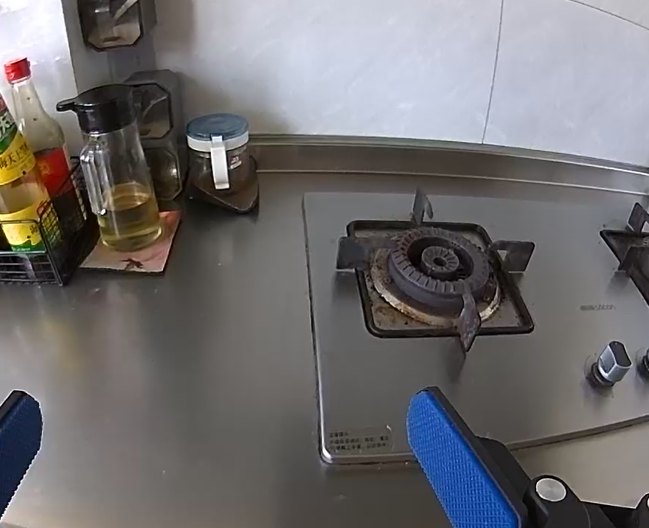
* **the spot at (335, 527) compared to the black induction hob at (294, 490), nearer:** Not in the image.
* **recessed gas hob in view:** Yes.
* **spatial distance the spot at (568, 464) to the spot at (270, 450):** 27.4 cm.
